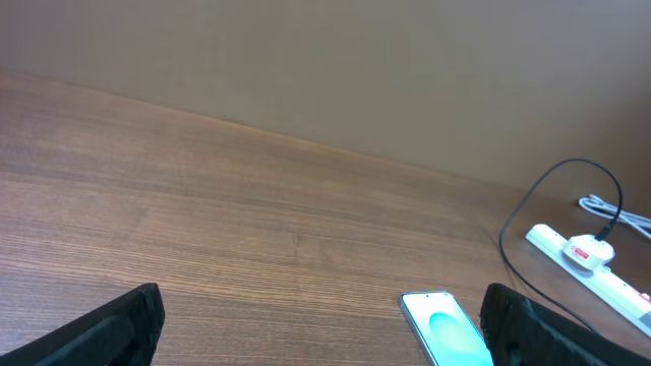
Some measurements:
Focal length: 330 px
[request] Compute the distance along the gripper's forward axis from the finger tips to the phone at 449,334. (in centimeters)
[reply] approximately 14.9 cm
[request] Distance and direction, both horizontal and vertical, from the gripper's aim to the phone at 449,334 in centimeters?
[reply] right 11.9 cm, then down 19.7 cm
